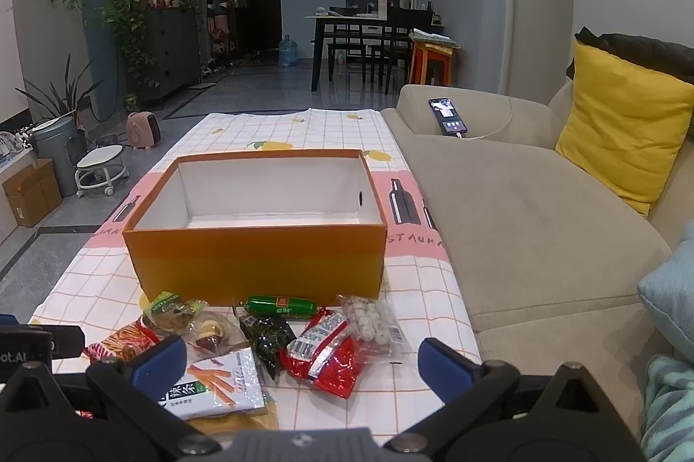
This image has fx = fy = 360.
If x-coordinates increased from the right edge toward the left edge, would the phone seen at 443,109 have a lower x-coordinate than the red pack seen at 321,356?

yes

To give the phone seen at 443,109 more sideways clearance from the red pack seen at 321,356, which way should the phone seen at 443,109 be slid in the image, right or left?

right

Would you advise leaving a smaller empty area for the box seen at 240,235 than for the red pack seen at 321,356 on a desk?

no

